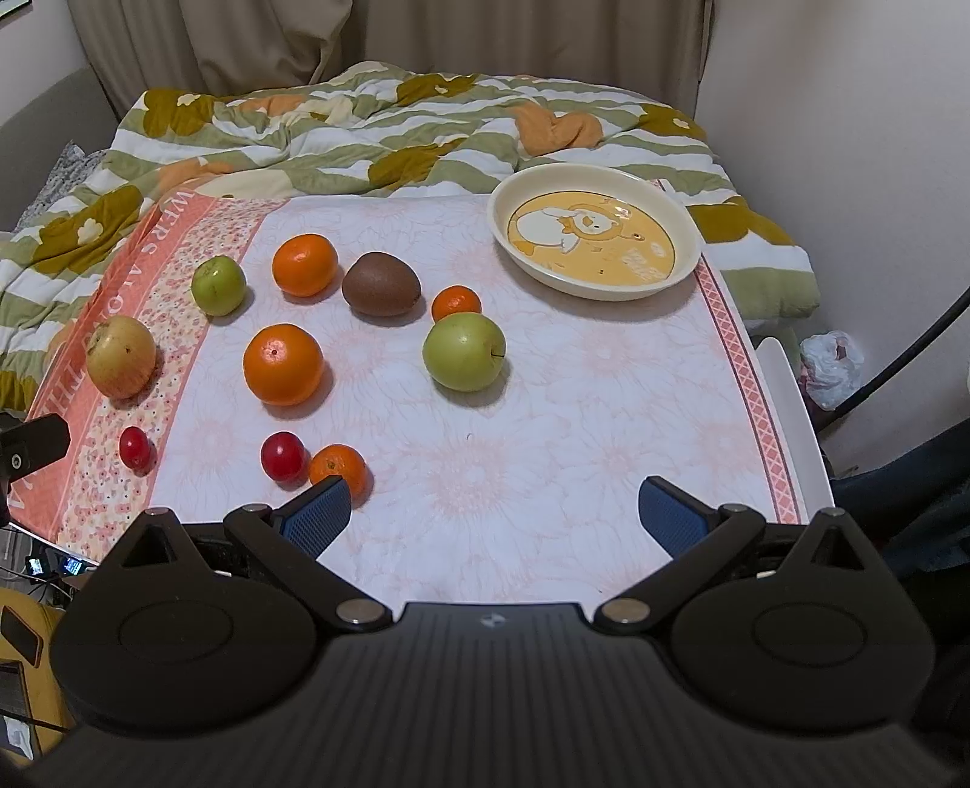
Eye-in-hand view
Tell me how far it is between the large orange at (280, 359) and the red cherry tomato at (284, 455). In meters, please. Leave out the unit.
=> 0.064
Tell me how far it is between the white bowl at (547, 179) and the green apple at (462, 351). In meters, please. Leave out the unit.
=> 0.256
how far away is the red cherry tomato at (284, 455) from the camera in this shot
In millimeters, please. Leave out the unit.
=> 260
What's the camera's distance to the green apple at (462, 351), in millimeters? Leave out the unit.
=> 288
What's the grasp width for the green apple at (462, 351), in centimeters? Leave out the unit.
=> 5.5
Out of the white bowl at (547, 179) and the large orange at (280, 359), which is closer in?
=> large orange
